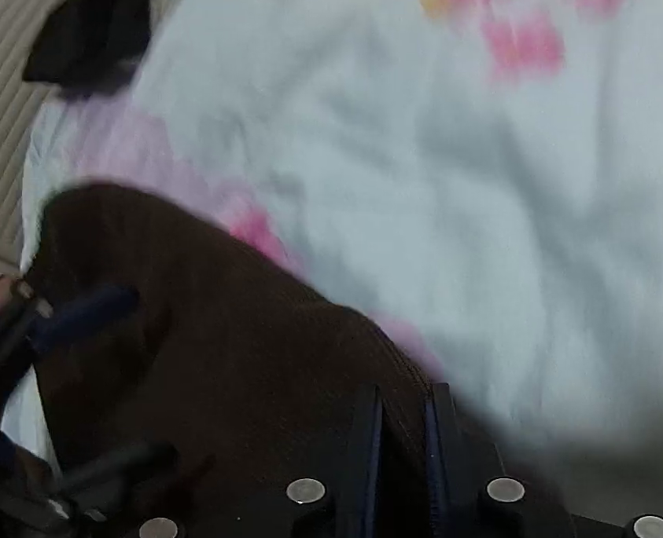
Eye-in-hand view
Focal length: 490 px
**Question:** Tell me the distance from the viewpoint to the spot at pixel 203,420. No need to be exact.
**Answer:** Around 190 millimetres.

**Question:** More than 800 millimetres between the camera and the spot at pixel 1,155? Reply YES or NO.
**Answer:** YES

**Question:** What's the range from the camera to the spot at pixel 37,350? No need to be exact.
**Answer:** Depth: 196 millimetres.

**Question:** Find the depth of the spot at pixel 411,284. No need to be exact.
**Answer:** The camera is 185 millimetres from the spot at pixel 411,284.

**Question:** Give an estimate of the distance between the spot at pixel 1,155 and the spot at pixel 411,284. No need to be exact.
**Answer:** Somewhere around 1365 millimetres.

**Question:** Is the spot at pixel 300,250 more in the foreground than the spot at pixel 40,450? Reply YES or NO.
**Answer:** YES

